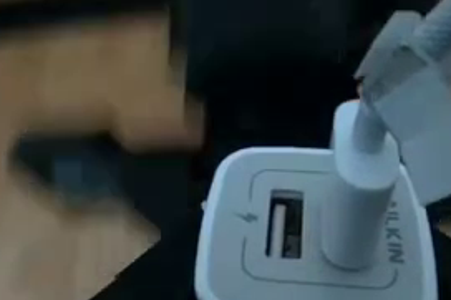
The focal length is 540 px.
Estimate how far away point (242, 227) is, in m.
0.076
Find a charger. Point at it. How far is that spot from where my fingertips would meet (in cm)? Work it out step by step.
Where the fingertips would meet: pixel (294, 234), depth ≈ 11.0 cm
Charger: pixel (315, 266), depth ≈ 7.3 cm
Forward = object depth - fingertip depth = 7.3 - 11.0 = -3.7 cm
Right of the fingertips ≈ 0.0 cm
Down from the fingertips ≈ -0.2 cm
Total distance = √(forward² + right² + down²) = √((-3.7)² + 0.0² + (-0.2)²) = 3.7 cm
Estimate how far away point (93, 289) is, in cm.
25.5
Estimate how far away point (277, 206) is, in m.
0.079
